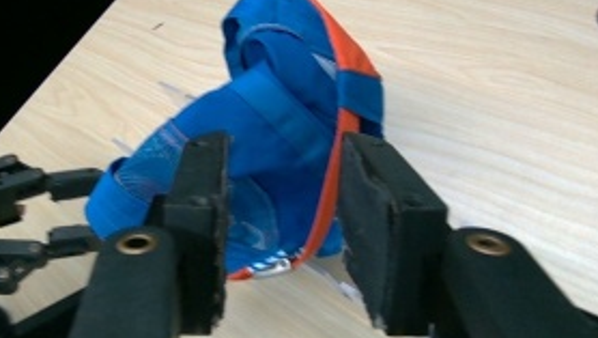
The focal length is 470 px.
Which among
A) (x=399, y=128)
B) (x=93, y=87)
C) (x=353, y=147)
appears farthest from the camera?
(x=93, y=87)

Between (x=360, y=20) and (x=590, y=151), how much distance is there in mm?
216

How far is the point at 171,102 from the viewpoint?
0.47 metres

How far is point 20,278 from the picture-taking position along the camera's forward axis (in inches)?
10.62

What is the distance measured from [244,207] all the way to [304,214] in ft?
0.10

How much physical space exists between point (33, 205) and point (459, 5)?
460 mm

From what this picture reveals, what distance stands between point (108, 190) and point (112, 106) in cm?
30.4

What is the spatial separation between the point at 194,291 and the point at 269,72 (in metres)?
0.14

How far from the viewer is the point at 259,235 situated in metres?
0.22

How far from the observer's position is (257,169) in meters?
0.21

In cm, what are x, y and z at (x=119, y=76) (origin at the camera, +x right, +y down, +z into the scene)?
(-20.9, -10.8, 51.7)

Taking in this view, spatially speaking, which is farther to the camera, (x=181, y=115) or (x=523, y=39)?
(x=523, y=39)

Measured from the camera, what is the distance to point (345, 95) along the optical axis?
0.22m

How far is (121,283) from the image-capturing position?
0.194 ft

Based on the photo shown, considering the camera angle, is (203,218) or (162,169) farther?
(162,169)

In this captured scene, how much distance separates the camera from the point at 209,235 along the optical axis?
0.240ft

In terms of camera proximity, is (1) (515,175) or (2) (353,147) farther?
(1) (515,175)

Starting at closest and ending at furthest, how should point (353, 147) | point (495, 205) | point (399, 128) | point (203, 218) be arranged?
1. point (203, 218)
2. point (353, 147)
3. point (495, 205)
4. point (399, 128)

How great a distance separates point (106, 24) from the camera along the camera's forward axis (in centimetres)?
56.9

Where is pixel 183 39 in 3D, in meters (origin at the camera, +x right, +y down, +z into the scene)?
(-0.130, -0.146, 0.510)

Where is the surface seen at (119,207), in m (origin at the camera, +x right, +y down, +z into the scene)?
(-0.091, 0.020, 0.229)

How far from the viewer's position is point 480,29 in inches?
15.79

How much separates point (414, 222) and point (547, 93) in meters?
0.34
